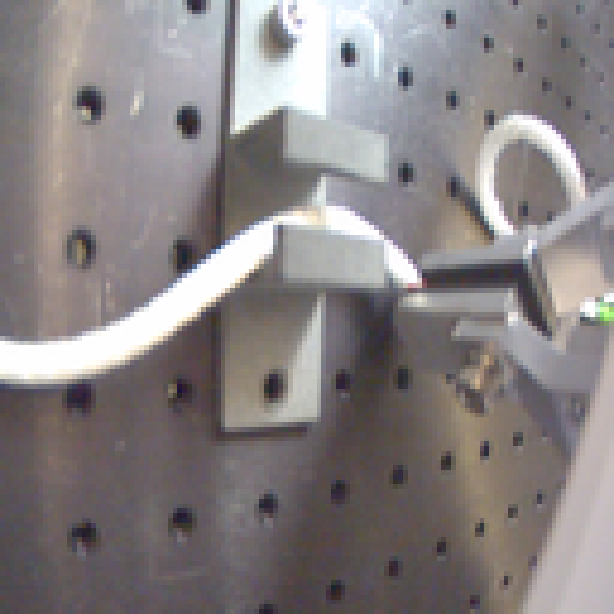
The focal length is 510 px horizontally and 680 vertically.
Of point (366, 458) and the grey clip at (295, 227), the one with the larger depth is point (366, 458).
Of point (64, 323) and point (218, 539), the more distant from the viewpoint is point (218, 539).
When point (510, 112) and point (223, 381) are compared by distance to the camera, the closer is point (223, 381).
